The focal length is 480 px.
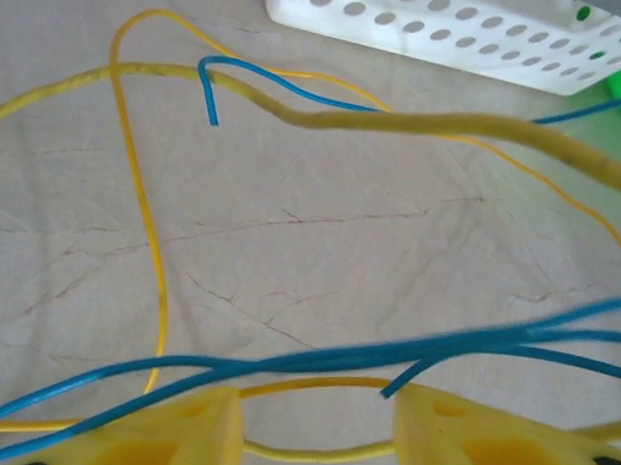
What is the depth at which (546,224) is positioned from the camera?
238 mm

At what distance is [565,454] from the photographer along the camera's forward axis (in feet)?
0.21

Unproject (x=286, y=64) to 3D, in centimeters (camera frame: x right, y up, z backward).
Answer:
(-1.0, 6.8, -19.3)

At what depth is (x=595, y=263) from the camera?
0.25 m

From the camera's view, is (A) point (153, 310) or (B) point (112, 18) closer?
(A) point (153, 310)

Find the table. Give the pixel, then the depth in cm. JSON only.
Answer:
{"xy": [359, 241], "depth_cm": 18.4}

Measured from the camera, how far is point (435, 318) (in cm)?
18.9

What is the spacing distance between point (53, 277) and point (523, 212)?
203 mm

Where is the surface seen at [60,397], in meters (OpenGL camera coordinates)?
(-0.066, -0.043, -0.126)

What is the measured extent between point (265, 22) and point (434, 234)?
0.11 meters

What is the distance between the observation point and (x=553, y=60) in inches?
9.15

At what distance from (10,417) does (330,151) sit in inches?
5.28

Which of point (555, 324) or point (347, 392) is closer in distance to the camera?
point (347, 392)

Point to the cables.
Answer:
[297,361]

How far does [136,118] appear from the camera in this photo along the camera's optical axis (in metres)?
0.16

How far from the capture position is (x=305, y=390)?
0.514 ft

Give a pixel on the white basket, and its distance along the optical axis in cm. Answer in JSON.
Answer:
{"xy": [419, 9], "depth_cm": 18.8}

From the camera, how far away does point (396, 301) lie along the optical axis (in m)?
0.18

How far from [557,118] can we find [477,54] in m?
0.08

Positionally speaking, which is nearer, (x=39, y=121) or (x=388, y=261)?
(x=39, y=121)
